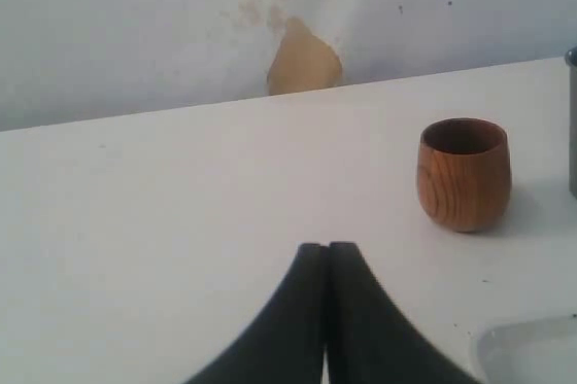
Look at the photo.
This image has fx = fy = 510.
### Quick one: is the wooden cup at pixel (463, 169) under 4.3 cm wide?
no

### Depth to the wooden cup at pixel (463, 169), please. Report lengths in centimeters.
38.1

